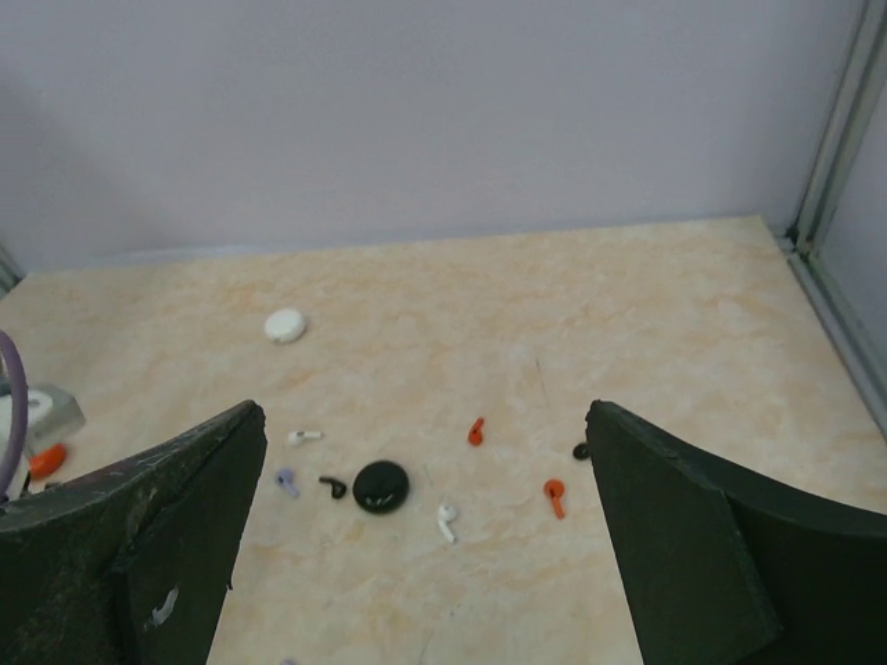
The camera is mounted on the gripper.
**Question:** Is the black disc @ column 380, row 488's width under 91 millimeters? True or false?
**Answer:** true

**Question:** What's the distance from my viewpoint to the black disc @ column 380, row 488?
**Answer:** Its depth is about 45.7 centimeters.

